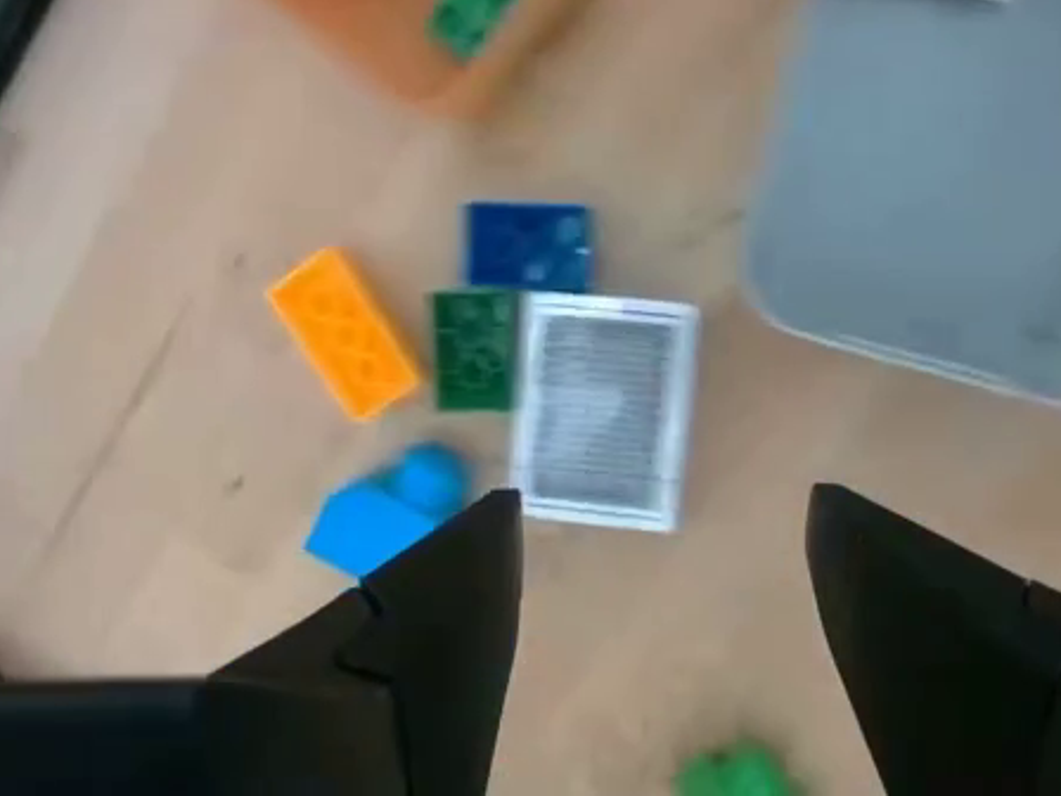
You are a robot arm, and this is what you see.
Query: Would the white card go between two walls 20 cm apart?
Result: yes
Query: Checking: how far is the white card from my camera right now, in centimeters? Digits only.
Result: 30.0
